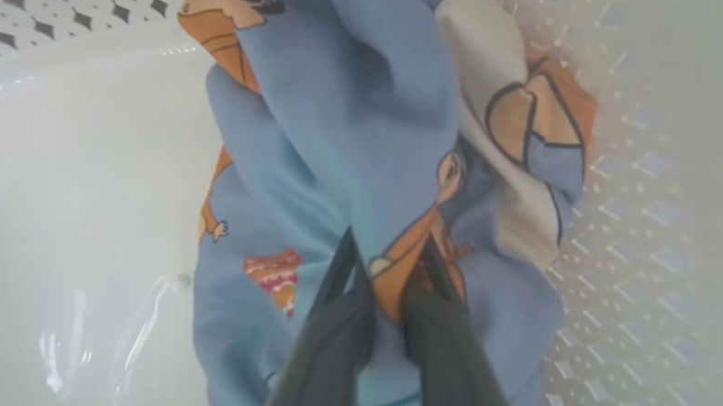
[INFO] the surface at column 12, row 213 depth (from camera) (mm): 178
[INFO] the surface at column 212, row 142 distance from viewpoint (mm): 180
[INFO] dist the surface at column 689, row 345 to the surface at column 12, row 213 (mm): 284
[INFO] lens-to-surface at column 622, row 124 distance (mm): 180
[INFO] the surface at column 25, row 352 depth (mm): 185
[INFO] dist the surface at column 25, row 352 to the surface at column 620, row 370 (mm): 243
